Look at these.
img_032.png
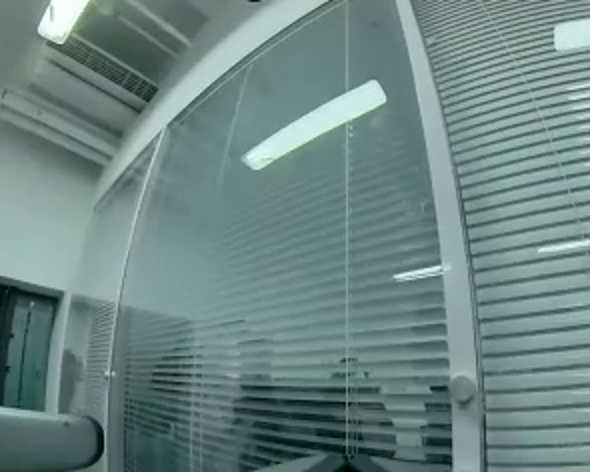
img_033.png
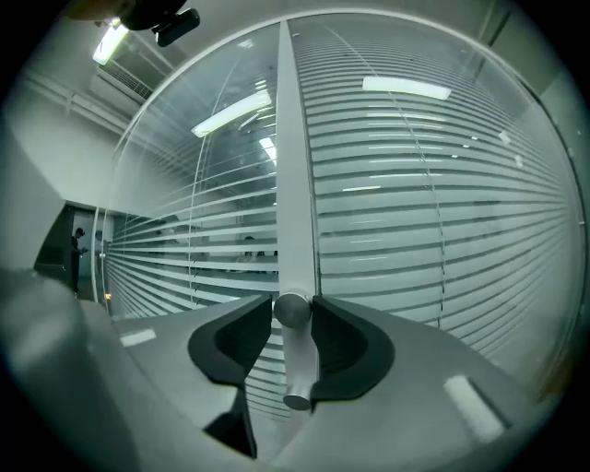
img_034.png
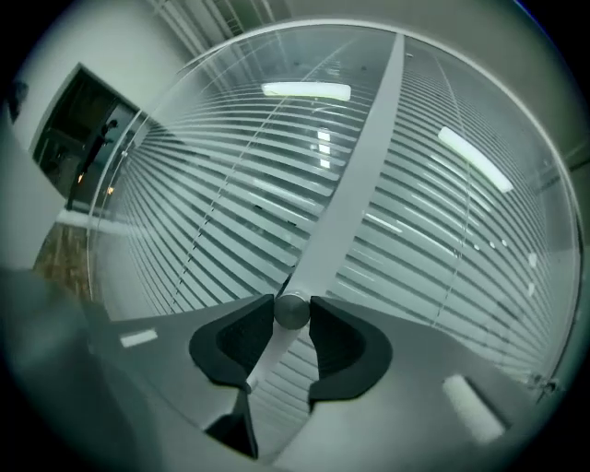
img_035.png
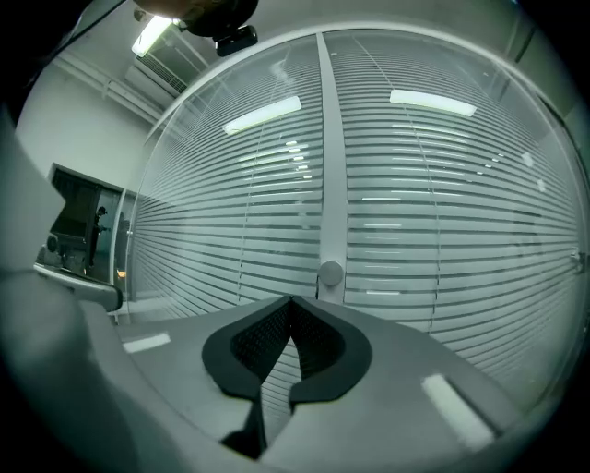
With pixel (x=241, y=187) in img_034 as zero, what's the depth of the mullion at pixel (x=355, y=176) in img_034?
-65 mm
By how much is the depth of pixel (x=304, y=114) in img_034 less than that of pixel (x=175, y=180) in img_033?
39 mm
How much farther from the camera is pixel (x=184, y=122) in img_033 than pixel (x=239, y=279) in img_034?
83 mm
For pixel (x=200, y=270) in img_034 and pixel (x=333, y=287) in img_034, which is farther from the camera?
Pixel (x=200, y=270) in img_034
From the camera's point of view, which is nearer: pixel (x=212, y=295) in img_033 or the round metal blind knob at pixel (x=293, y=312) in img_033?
The round metal blind knob at pixel (x=293, y=312) in img_033
